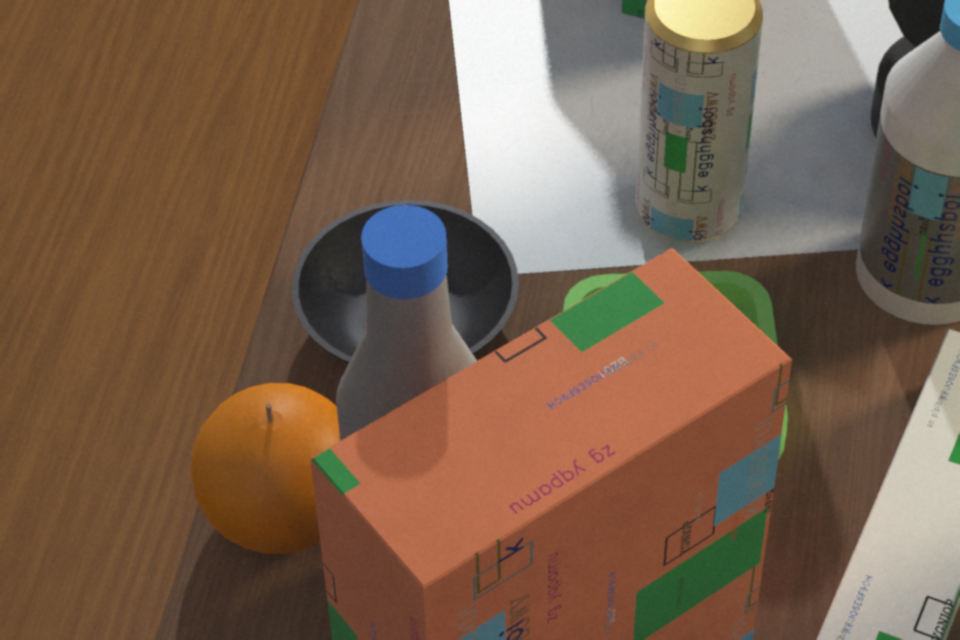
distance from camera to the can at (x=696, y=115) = 104.6cm.
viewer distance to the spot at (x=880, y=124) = 102.8cm.
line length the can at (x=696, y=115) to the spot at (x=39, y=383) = 117.2cm.
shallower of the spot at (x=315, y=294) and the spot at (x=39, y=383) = The spot at (x=315, y=294).
